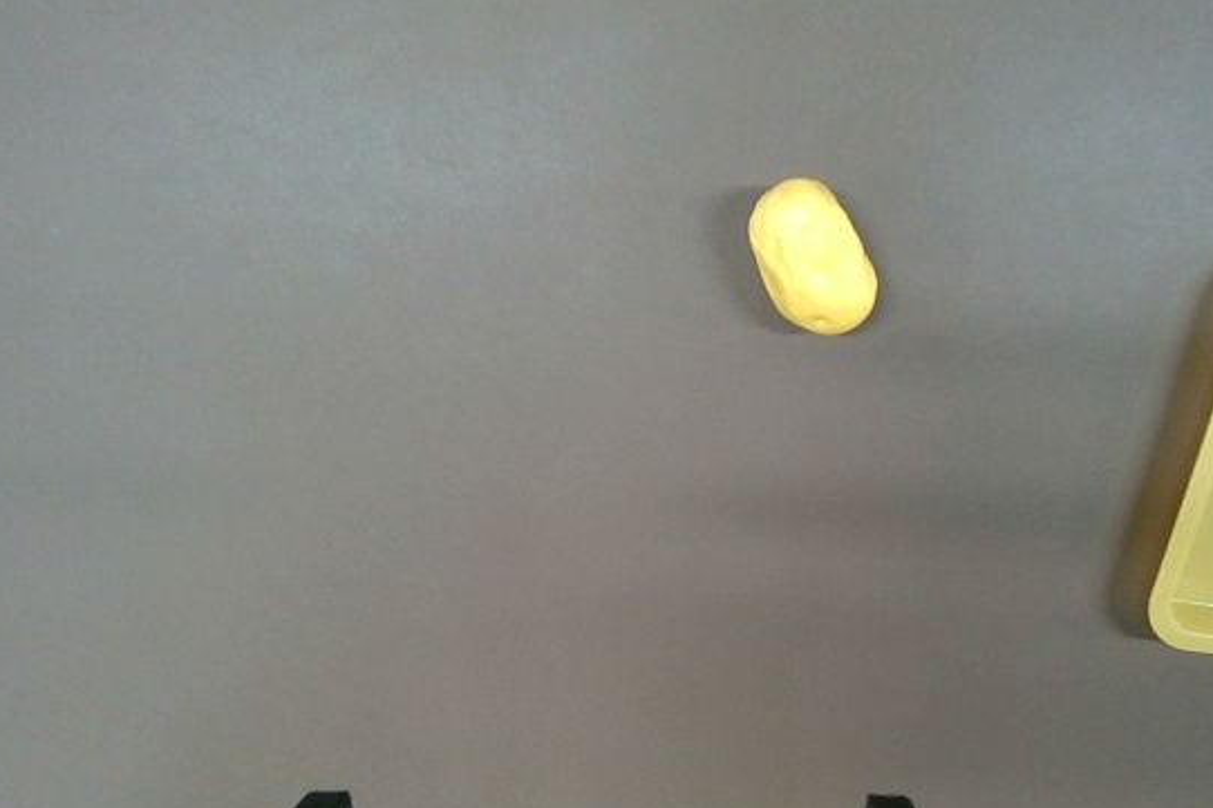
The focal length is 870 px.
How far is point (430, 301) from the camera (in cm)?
54.2
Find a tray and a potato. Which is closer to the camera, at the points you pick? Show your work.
Tray: at (1196, 585), depth ≈ 57.9 cm
Potato: at (813, 256), depth ≈ 46.8 cm
Compare the depths: 46.8 < 57.9
Answer: potato
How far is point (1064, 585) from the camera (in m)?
0.584
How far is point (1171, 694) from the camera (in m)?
0.605
